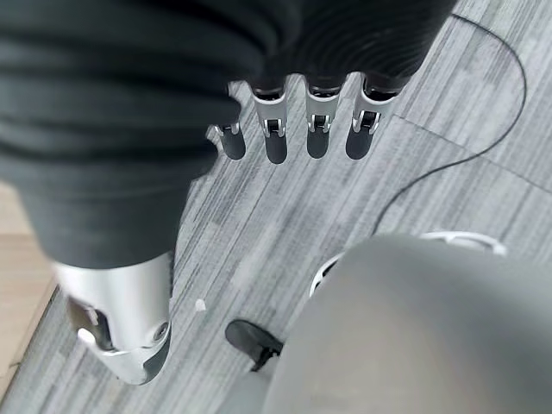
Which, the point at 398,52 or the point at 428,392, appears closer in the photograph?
the point at 398,52

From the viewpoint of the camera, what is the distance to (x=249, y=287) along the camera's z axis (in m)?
0.614

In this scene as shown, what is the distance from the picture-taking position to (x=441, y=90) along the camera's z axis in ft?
1.906

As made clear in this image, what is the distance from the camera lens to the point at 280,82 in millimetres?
116

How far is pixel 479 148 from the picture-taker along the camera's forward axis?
56.7 cm

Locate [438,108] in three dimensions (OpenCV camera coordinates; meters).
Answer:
(0.370, -0.238, 0.580)

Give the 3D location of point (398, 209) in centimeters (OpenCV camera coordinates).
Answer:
(28.6, -2.4, 58.3)

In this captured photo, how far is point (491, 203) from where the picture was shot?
22.10 inches

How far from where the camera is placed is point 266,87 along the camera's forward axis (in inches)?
4.72

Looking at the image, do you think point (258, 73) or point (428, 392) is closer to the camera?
point (258, 73)

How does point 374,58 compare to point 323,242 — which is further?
point 323,242

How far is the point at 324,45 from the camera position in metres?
0.069

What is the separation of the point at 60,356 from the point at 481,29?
1215 millimetres

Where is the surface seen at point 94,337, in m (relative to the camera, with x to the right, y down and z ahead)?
(-0.043, 0.030, 0.069)

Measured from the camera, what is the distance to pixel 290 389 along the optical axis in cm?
14.8

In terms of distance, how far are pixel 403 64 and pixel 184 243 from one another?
611 mm

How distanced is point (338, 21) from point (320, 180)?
55.5cm

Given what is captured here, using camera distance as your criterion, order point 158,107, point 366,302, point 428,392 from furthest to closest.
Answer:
point 366,302 → point 428,392 → point 158,107

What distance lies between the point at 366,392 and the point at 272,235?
49.3 centimetres

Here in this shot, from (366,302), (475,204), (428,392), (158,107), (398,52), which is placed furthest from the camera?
(475,204)

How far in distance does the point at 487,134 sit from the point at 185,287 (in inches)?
28.78

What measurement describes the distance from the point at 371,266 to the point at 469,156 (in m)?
0.566

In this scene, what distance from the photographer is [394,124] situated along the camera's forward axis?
59.0 cm
